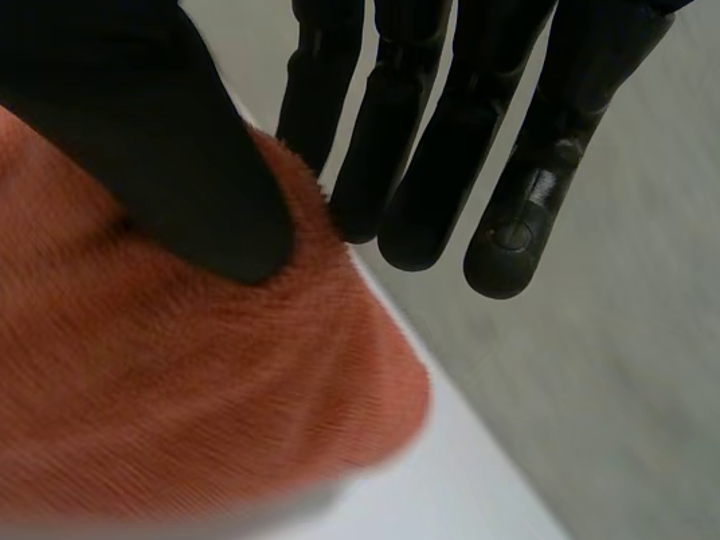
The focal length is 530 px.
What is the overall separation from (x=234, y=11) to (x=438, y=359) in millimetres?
561

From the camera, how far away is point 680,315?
54.2 cm

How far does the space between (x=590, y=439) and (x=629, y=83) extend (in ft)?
1.234

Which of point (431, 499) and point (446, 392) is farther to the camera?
point (446, 392)

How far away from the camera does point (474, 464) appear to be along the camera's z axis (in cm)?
53.8

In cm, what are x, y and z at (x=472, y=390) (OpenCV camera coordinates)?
(12.9, 14.0, 61.8)

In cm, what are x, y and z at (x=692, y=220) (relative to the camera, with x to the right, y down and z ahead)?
(32.9, -4.8, 53.9)

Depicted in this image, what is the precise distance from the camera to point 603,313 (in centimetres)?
56.8

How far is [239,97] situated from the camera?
0.749 m

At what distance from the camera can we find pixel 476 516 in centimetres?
48.2

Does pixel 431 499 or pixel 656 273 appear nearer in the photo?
pixel 431 499

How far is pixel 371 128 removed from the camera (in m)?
0.154

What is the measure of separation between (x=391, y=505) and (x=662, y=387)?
32.2 cm

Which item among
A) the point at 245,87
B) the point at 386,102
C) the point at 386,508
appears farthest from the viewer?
the point at 245,87

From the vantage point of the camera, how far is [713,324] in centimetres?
53.1

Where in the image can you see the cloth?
[112,382]

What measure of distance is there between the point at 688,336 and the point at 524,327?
0.512 ft

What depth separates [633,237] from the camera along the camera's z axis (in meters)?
0.559
